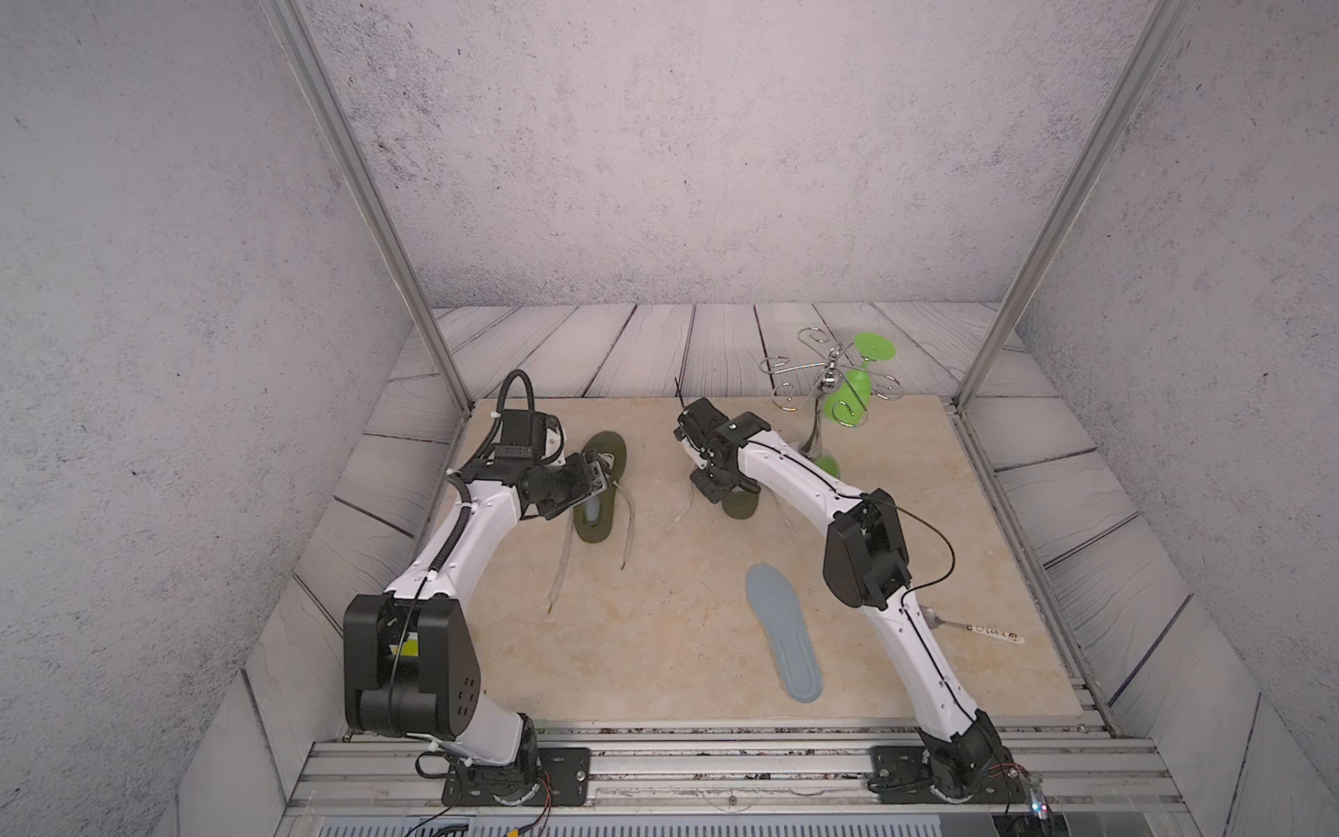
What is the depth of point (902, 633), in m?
0.641
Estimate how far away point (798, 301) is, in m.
1.079
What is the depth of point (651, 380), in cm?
123.1
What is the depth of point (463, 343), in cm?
114.7
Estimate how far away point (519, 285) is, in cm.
104.8
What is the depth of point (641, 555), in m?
0.983
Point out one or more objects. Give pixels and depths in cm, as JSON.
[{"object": "grey insole left one", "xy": [777, 606], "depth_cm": 92.2}, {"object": "aluminium base rail", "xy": [696, 768], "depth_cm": 76.0}, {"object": "chrome metal stand", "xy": [822, 369], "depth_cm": 88.3}]
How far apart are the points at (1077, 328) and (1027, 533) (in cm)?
40.8
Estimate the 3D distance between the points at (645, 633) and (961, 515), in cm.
66.0
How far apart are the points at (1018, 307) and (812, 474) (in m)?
0.699
